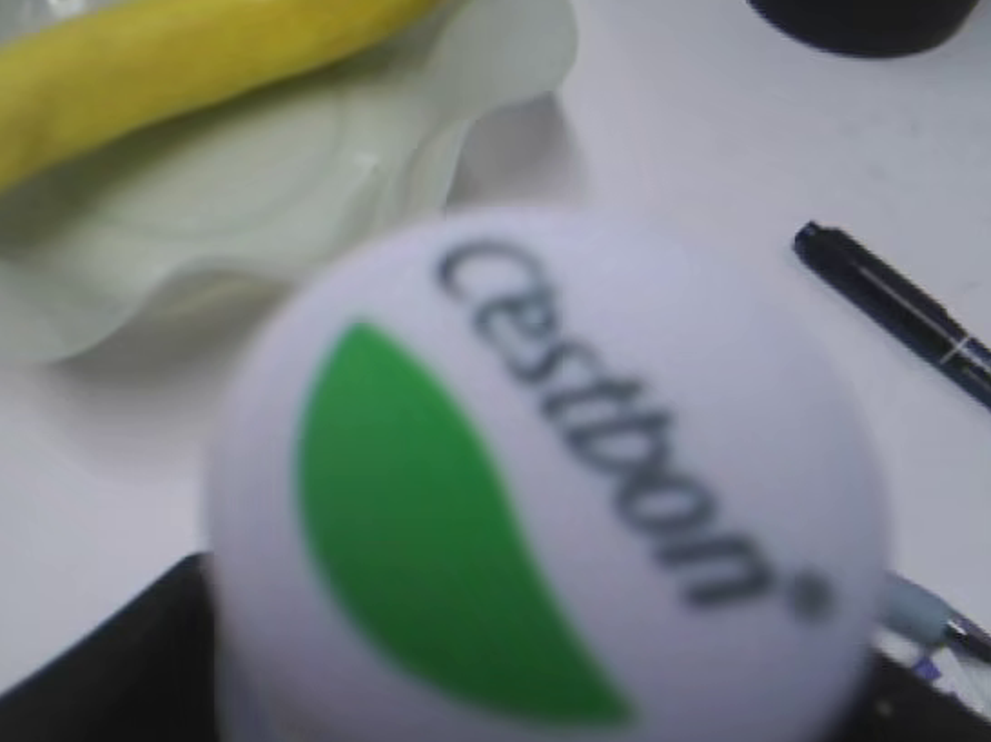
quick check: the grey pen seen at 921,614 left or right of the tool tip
right
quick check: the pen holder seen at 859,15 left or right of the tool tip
right
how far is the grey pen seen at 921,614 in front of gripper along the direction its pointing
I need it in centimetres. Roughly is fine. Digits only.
7
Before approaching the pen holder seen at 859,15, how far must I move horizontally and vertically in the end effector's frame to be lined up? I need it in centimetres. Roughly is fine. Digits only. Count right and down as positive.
(12, -8)
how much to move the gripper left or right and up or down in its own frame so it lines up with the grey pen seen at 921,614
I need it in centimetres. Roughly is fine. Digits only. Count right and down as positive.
(10, 4)
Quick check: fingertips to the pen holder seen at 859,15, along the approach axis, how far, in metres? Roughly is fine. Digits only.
0.20
